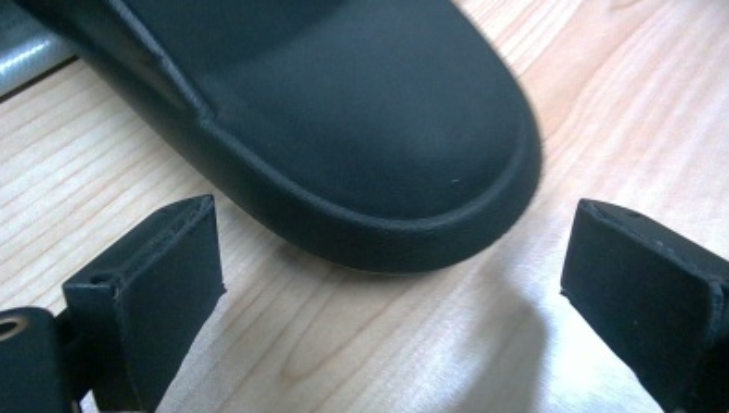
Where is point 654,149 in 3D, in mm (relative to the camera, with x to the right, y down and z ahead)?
(94, -19, 132)

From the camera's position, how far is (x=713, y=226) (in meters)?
0.120

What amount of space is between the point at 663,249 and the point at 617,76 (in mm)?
102

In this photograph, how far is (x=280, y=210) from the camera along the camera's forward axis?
90mm

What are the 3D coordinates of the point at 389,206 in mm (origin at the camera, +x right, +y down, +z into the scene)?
(6, 0, 94)

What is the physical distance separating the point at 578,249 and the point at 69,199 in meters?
0.138

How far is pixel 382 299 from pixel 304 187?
3.9 centimetres

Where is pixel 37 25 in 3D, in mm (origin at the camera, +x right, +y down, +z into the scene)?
(-112, -62, 134)

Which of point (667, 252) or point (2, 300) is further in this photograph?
point (2, 300)

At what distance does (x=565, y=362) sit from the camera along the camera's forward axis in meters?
0.103

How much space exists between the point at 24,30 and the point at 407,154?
0.138 m

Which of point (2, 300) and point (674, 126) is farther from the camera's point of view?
point (674, 126)

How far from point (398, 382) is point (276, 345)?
0.032m

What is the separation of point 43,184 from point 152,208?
3.6cm

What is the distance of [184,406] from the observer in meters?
0.094

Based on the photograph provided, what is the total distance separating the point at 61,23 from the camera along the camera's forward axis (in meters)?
0.114

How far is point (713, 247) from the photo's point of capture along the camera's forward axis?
0.118m

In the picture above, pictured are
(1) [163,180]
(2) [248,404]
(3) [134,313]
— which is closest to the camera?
(3) [134,313]

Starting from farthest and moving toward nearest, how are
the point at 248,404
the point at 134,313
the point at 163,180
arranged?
the point at 163,180
the point at 248,404
the point at 134,313

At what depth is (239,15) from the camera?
12.3 cm

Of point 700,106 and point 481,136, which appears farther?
point 700,106

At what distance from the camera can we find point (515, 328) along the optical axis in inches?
4.16

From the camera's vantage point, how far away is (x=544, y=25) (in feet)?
0.520
